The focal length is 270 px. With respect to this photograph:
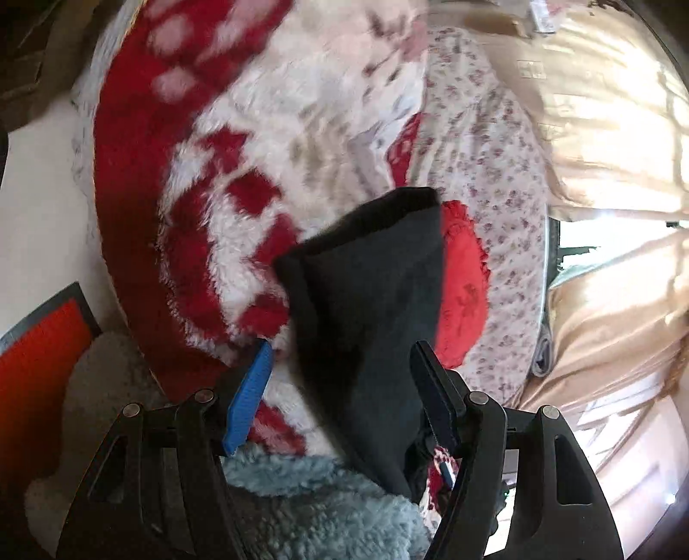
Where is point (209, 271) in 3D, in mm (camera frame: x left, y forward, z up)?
(56, 102, 5)

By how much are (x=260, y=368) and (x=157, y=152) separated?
0.319 feet

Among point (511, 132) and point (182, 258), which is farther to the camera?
point (511, 132)

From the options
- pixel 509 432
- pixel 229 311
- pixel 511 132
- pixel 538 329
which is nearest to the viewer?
pixel 509 432

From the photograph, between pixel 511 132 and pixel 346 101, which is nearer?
pixel 346 101

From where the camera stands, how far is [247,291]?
0.115 metres

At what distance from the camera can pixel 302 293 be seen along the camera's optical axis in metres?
0.129

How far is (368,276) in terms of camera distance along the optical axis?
131mm

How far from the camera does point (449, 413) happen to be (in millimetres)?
74

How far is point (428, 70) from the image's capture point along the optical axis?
0.503 meters

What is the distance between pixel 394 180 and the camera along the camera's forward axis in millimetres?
397

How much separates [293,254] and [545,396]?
1.490 metres

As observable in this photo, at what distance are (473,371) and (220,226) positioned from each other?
40.98 inches

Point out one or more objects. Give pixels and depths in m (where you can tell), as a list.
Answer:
- light blue fuzzy sleeve (327, 508): 0.130 m
- black pants (370, 310)

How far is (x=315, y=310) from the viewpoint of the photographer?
13.4cm

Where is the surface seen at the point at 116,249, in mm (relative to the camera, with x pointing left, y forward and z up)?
(94, 81, 14)

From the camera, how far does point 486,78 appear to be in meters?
0.515

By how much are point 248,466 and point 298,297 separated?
0.390ft
